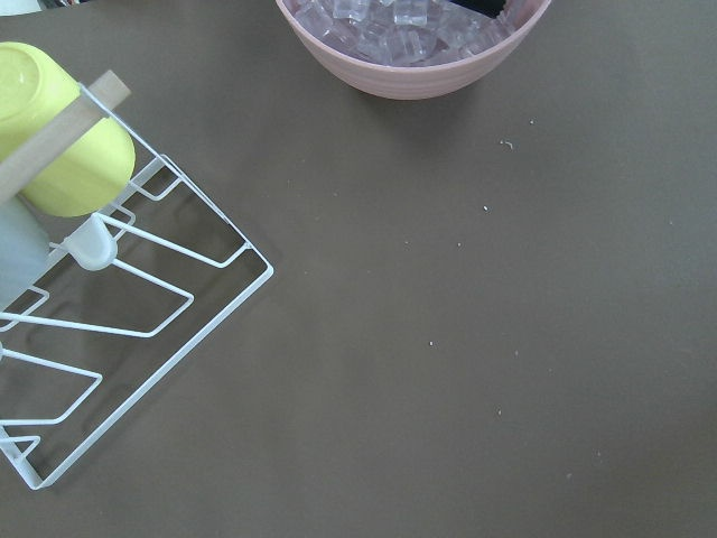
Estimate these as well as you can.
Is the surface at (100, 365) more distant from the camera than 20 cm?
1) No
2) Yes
2
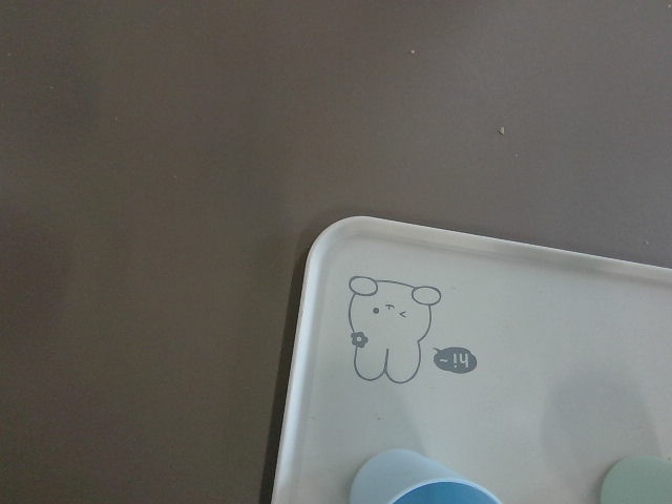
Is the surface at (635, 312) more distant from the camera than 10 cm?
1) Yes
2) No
1
